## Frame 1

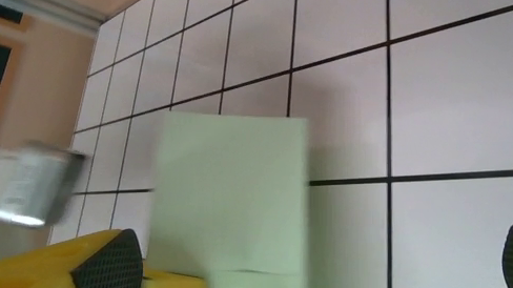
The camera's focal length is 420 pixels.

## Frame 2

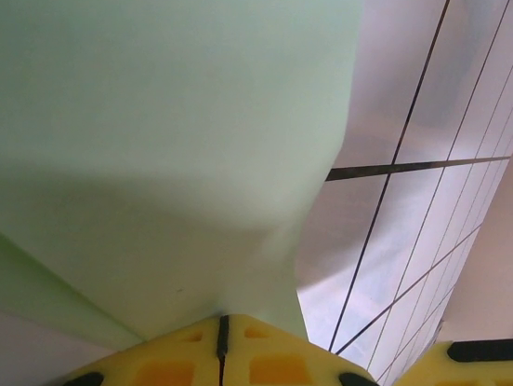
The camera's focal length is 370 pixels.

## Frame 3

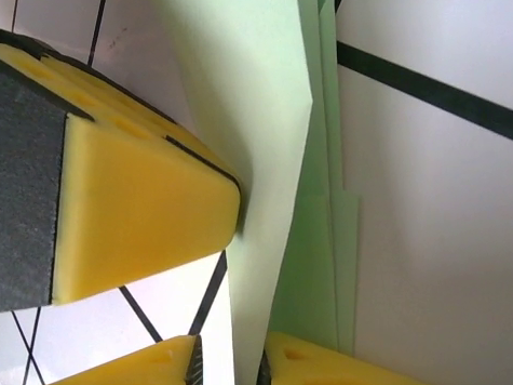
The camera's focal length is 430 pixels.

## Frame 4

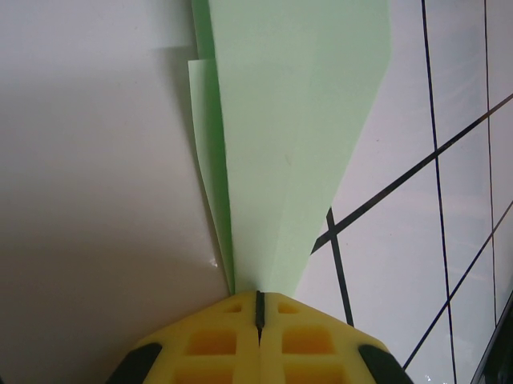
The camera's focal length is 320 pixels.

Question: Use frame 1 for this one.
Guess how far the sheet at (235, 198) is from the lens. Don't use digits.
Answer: Two hundred sixty-four millimetres.

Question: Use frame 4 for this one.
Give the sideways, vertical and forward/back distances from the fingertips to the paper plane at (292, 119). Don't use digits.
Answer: Right: ten millimetres, up: fifty millimetres, forward: twenty-seven millimetres.

